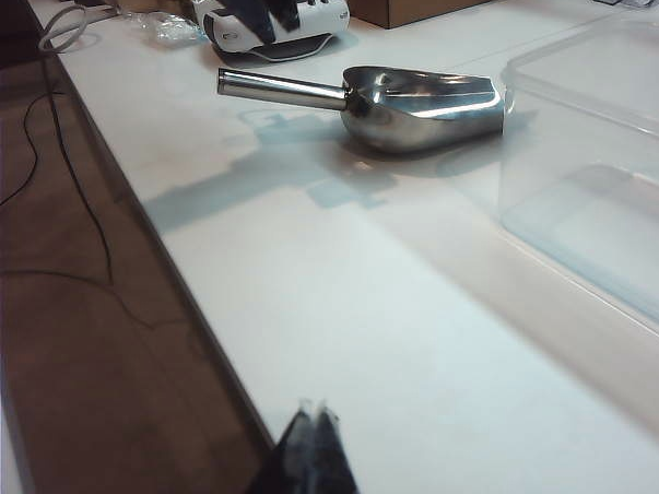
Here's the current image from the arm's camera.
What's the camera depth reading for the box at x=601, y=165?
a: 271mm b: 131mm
a

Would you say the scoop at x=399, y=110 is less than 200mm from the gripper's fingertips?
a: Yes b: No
b

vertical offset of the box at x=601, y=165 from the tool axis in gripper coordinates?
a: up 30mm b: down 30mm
b

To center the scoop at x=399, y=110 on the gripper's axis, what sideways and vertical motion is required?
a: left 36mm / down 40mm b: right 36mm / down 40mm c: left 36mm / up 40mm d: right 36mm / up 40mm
b

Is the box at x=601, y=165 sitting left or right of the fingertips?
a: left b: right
b

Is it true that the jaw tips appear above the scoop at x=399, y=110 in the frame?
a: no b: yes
a

